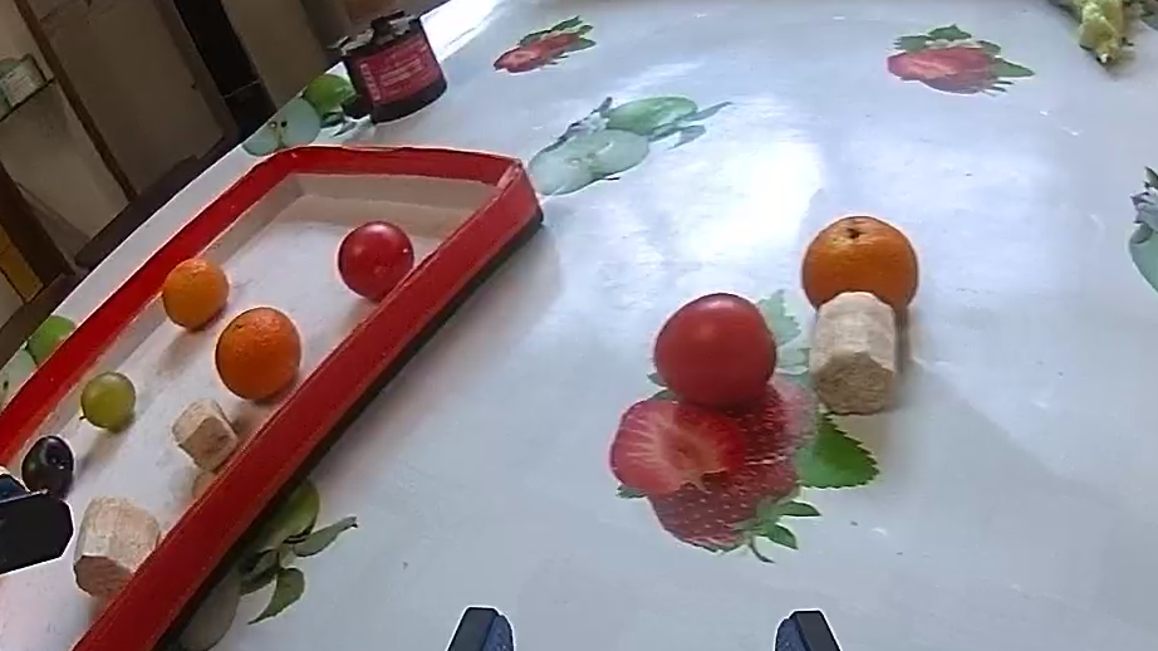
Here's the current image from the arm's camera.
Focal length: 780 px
Prompt: Measure the width of the round red tomato from the image.
Response: 0.034 m

Prompt: Depth-wise, the fruit-print oilcloth counter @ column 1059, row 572 or the small round orange: which comes first?
Response: the fruit-print oilcloth counter

Prompt: Quick one: depth of the pale cylindrical crumbly block?
Response: 0.196 m

Prompt: What depth does the camera see the round red tomato at?
Response: 0.208 m

